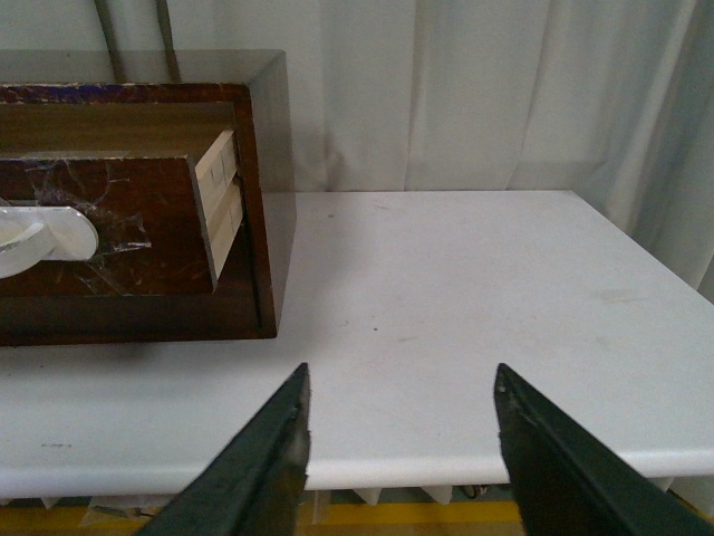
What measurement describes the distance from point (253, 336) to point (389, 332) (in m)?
0.123

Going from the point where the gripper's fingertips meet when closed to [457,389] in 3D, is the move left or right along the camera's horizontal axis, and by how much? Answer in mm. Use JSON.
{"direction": "right", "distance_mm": 72}

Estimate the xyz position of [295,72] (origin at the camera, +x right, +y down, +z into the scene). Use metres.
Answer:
(-0.081, -0.261, 0.574)

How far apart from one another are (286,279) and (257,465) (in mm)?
405

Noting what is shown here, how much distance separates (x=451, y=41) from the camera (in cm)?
56.5

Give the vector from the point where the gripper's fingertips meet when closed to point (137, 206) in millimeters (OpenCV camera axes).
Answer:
(-114, -55, 114)

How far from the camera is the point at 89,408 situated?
33.1cm

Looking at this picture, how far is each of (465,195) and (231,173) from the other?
468 millimetres

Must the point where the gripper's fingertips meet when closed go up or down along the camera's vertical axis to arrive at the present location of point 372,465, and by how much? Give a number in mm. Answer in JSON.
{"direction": "down", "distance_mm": 105}

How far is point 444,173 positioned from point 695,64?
0.345 metres

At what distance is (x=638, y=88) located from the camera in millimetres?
605

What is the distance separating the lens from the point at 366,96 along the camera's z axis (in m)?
0.595

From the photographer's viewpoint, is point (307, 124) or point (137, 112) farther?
point (307, 124)

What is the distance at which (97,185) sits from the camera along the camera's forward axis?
20.8 cm

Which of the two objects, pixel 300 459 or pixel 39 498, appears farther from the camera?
pixel 39 498

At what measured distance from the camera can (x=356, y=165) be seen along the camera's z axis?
2.149 feet

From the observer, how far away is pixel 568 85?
1.987 feet

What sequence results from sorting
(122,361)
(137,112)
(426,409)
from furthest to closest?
(122,361) → (426,409) → (137,112)

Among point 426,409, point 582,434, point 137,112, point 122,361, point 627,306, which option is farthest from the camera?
point 627,306

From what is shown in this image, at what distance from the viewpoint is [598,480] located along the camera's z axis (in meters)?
0.065

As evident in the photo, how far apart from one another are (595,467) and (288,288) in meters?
0.417

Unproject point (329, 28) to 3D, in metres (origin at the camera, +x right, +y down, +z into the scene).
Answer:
(-0.035, -0.304, 0.548)

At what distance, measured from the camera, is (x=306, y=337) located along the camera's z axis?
1.318 feet

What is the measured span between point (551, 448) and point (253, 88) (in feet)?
0.959

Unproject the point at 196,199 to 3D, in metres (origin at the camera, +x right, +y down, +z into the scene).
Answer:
(-0.078, -0.036, 0.216)

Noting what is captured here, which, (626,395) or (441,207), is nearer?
(626,395)

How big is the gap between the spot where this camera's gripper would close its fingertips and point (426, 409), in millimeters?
251
